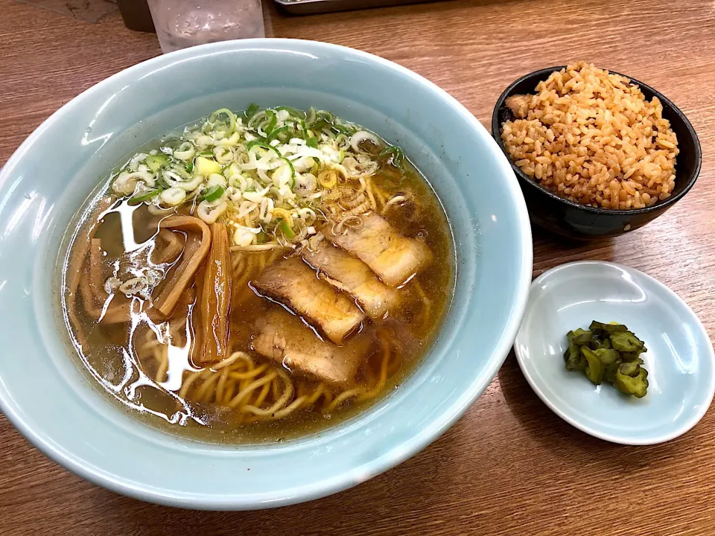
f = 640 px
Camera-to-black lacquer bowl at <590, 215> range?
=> Roughly 12.4 inches.
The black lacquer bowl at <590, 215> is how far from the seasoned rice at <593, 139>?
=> Roughly 1.9 inches.
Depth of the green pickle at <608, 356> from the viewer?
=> Roughly 11.6 inches.
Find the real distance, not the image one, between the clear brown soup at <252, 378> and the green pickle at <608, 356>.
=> Roughly 6.5 inches.
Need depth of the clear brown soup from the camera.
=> Roughly 11.7 inches.
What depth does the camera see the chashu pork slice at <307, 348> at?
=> Roughly 11.9 inches.
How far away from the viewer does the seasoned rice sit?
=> Roughly 13.3 inches.
